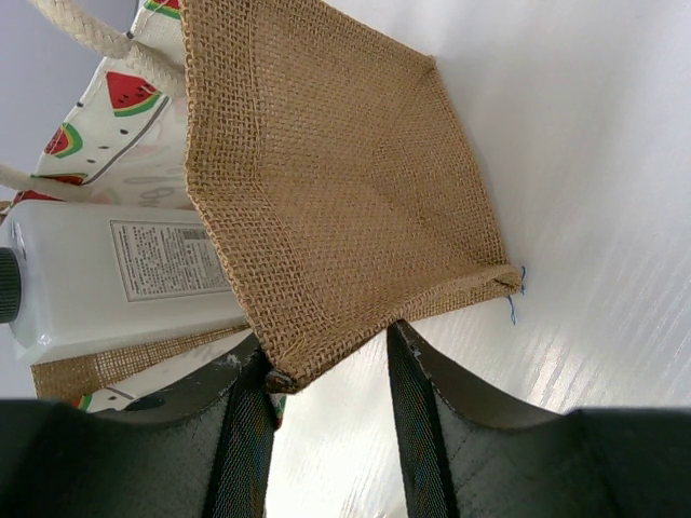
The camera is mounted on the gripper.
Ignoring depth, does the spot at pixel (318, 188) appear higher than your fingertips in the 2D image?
Yes.
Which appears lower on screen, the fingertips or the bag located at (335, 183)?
The fingertips.
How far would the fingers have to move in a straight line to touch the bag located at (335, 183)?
5 cm.
